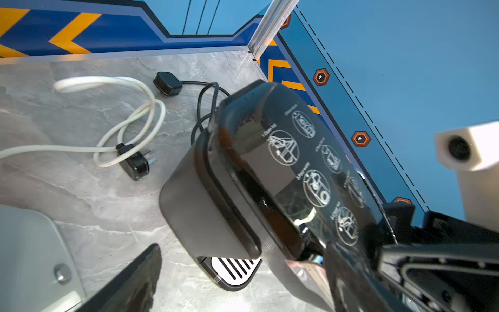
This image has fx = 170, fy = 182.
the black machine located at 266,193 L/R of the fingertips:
right
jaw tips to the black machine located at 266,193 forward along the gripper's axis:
2 centimeters
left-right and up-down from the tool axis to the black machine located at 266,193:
1 centimeter right / 2 centimeters up
